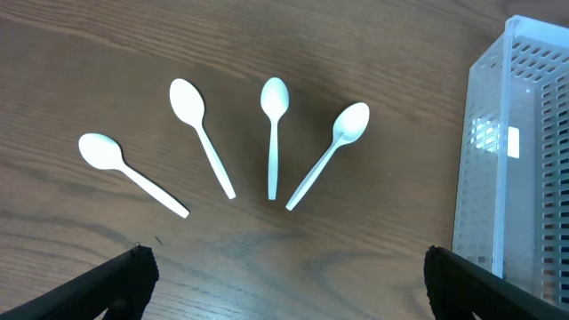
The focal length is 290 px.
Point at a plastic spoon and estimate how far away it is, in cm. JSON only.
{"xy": [187, 100], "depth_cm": 36.5}
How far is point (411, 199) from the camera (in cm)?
36.2
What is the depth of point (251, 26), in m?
0.419
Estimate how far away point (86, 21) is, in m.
0.402
